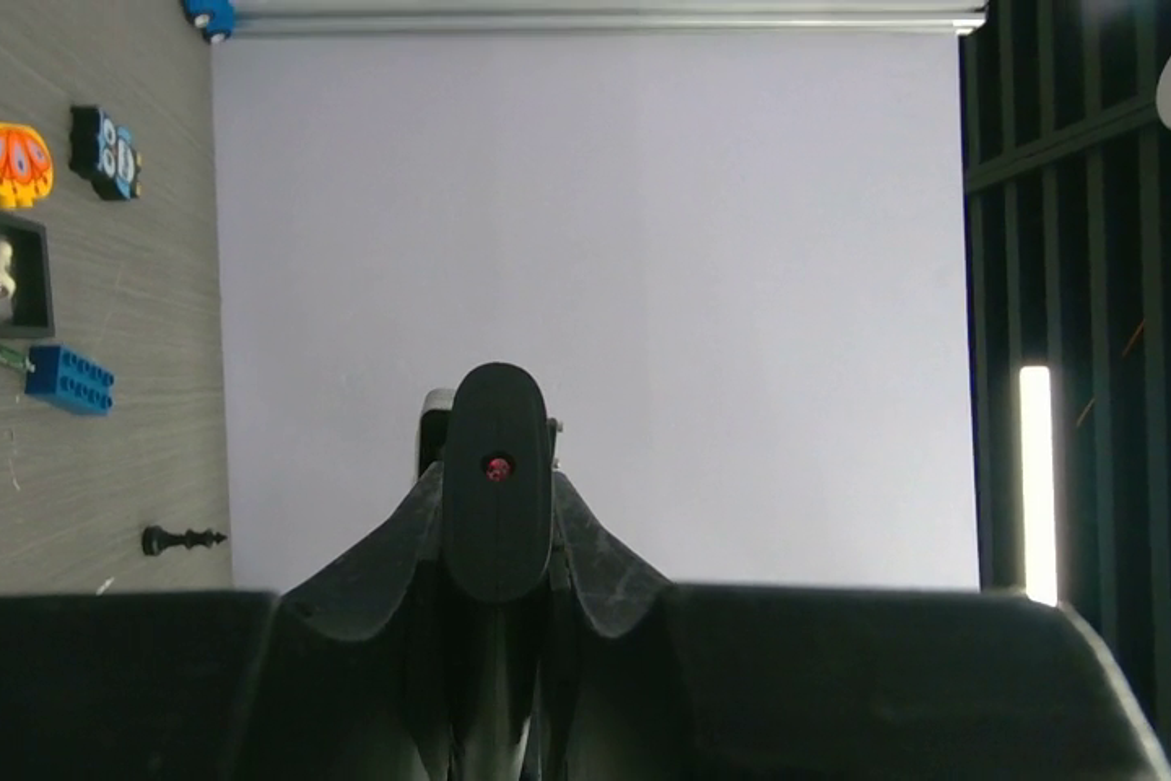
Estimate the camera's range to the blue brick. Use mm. 433
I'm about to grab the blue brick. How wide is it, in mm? 36
